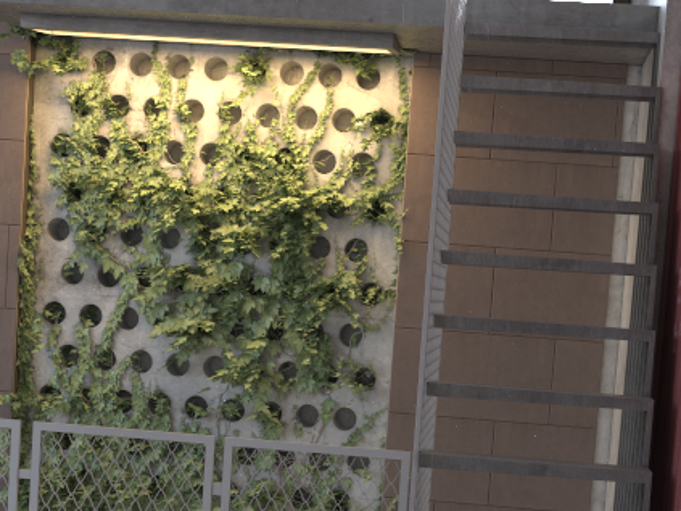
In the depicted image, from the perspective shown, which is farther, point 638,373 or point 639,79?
point 639,79

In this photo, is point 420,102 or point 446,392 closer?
point 446,392

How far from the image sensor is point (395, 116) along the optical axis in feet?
27.8

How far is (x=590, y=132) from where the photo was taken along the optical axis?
817 cm

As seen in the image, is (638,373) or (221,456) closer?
(638,373)

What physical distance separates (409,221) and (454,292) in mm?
488

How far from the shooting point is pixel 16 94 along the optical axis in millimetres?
8644

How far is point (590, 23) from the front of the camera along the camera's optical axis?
7.39 metres

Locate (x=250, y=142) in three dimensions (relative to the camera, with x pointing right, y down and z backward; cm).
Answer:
(-53, -66, -858)

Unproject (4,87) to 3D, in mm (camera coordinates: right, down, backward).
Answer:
(-2002, -982, -8655)

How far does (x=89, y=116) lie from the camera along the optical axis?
342 inches

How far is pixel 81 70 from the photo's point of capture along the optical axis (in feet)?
28.4

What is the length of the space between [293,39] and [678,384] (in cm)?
301

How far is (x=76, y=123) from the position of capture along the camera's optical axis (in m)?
8.71

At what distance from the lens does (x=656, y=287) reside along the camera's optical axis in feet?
22.8

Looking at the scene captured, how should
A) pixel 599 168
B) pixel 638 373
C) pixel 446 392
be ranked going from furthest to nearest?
pixel 599 168 → pixel 638 373 → pixel 446 392

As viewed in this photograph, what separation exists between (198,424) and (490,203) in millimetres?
2768

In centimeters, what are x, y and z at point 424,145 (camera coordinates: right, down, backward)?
(49, -62, -828)

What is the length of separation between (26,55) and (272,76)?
1.45m

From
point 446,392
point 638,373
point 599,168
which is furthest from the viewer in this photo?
point 599,168

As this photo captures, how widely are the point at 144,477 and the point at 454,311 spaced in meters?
2.15

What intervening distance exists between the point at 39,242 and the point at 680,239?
407cm

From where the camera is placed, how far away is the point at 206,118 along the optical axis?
8.64 meters
